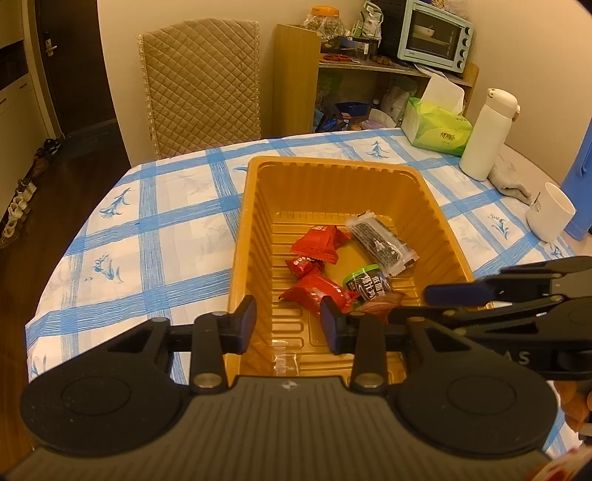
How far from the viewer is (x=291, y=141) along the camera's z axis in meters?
0.47

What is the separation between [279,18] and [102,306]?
47.28 inches

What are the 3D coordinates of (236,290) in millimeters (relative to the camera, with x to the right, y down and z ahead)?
(-39, 41, 197)

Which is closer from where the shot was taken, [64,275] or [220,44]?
[64,275]

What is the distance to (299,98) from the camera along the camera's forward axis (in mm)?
956

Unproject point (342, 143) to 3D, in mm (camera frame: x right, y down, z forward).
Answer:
(97, -168, 486)

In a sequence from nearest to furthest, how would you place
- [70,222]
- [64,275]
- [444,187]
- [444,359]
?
[444,359] → [64,275] → [444,187] → [70,222]

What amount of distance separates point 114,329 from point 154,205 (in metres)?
0.18

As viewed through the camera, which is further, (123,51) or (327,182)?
(123,51)

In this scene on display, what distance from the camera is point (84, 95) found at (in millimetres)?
1872

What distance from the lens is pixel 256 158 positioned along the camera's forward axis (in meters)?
0.31

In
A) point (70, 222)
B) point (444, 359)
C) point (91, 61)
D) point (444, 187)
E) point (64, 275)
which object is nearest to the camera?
point (444, 359)

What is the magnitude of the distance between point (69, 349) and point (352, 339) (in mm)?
284

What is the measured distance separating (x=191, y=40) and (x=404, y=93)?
0.94 metres

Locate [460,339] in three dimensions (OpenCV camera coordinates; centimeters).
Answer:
(5.5, 3.4, 7.2)

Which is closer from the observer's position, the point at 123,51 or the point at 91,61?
the point at 123,51

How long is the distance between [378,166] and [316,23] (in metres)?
0.91

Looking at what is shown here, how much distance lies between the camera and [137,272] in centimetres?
27.3

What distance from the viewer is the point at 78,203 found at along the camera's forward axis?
1458 millimetres

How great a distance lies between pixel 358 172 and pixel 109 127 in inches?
107.00

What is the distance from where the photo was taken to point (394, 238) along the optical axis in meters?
0.29

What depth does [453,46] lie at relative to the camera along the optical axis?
0.91 meters

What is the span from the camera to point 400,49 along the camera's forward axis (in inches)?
34.62
